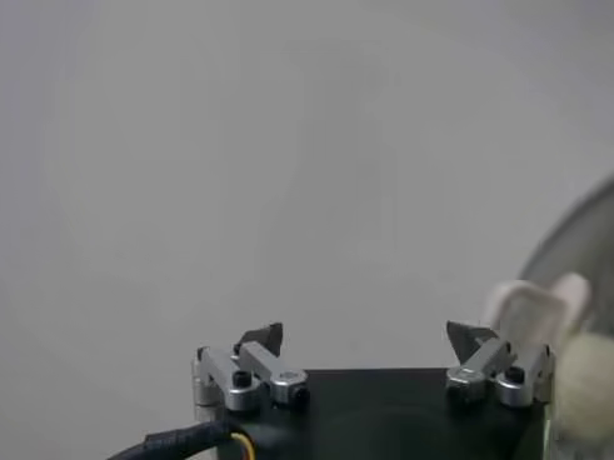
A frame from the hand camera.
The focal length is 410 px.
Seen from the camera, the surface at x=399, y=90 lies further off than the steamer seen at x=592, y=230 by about 32.0 centimetres.
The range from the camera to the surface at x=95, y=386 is 63.5 centimetres.
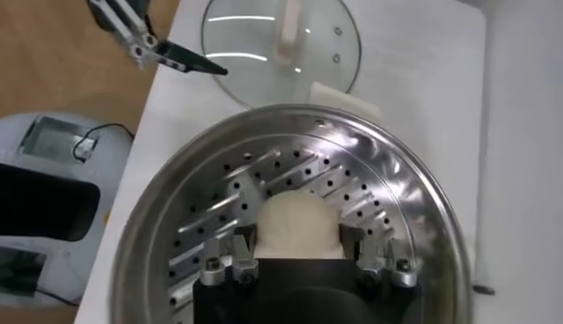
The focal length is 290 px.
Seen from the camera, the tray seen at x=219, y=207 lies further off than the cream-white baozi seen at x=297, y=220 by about 6.8 centimetres.
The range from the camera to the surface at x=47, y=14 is 119.1 centimetres.
